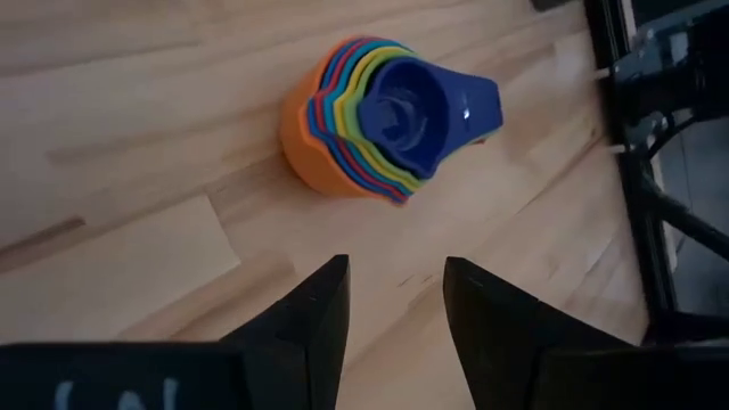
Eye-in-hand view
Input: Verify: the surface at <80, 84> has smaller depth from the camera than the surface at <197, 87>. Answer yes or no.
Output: yes
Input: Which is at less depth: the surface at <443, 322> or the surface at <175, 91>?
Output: It's the surface at <175, 91>.
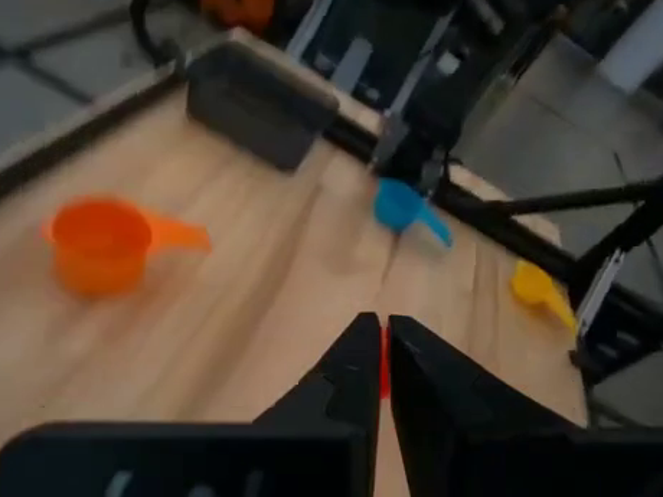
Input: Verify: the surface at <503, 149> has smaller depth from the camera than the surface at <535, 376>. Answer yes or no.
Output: no
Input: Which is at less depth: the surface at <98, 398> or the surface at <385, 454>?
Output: It's the surface at <98, 398>.
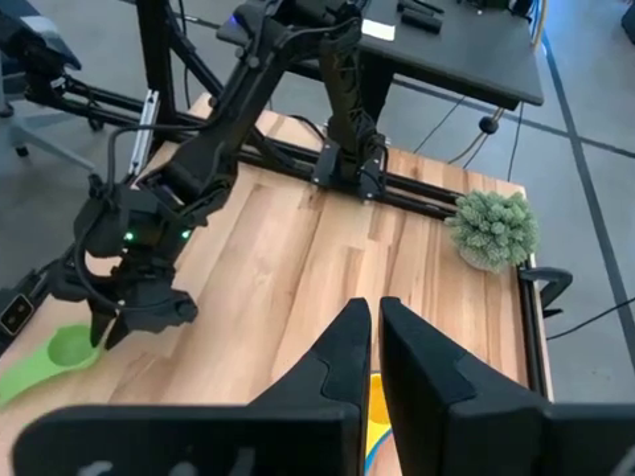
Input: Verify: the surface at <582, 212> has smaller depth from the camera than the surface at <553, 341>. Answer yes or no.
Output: no
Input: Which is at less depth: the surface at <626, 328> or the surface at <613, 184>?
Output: It's the surface at <626, 328>.
